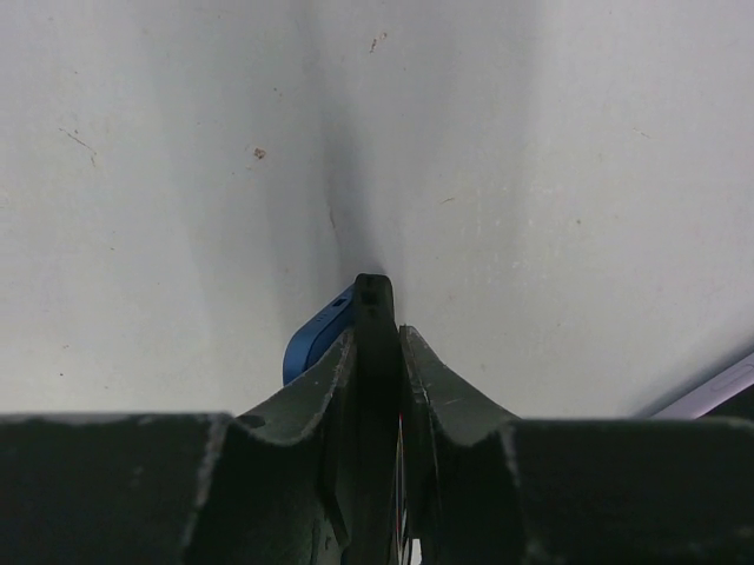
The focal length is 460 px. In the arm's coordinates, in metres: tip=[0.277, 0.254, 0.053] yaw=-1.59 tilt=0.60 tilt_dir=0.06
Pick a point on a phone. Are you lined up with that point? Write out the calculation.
Phone: pixel (318, 334)
Going straight down, the gripper lands at: (378, 337)
Offset right in the picture ≈ -0.018 m
Offset up in the picture ≈ 0.003 m
Picture right, in the arm's axes = (cos(yaw), sin(yaw)) = (cos(-1.59), sin(-1.59)) = (-0.019, -1.000)
Picture up, in the arm's axes = (-sin(yaw), cos(yaw)) = (1.000, -0.019)
Move = offset right × picture right + offset up × picture up = -0.018 × (-0.019, -1.000) + 0.003 × (1.000, -0.019) = (0.003, 0.018) m
Target = tip + move = (0.277, 0.254) + (0.003, 0.018) = (0.280, 0.272) m
Distance to move = √(0.003² + 0.018²) = 0.018 m
Lined up (within 0.02 m)? 0.018 < 0.02, so yes
